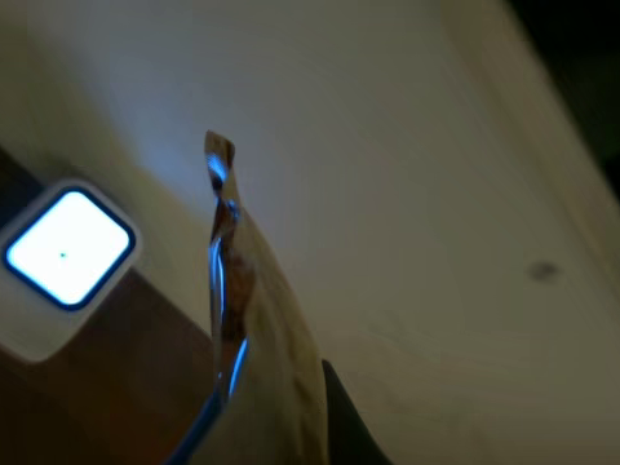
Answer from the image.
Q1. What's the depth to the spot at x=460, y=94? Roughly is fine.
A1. 27cm

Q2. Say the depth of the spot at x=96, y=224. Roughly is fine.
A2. 33cm

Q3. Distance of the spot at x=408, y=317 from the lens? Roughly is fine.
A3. 39cm

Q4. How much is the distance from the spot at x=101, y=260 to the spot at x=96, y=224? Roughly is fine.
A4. 3cm

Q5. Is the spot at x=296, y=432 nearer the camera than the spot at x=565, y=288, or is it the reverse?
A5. the spot at x=296, y=432

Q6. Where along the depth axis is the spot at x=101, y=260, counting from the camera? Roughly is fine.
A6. 32cm

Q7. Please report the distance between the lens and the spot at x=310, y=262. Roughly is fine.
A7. 38cm

